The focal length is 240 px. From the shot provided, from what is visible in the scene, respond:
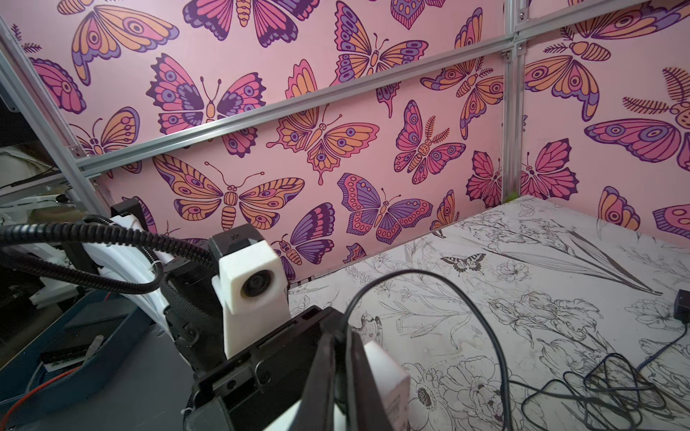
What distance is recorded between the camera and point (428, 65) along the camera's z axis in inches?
22.31

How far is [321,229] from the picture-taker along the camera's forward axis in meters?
0.664

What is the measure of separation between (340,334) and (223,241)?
3.80 inches

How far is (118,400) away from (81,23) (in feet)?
2.135

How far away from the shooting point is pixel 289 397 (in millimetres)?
176

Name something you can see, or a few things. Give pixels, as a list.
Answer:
- thin black cable (429,276)

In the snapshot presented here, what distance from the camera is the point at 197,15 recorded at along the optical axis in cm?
47.4

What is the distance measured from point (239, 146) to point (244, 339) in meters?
0.475

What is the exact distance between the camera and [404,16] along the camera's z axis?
1.792ft

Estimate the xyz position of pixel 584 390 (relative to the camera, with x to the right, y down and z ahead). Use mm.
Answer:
(297, 205, 293)

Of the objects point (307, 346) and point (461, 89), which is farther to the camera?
point (461, 89)

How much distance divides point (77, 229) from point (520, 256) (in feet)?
2.088

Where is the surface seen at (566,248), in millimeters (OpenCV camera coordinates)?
(455, 72, 483)

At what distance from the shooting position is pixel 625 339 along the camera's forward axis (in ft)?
1.071

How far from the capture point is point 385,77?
21.89 inches

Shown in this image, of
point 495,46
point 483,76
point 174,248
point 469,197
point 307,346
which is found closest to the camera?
point 174,248

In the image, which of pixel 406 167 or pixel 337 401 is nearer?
pixel 337 401

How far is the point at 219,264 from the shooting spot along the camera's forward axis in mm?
143
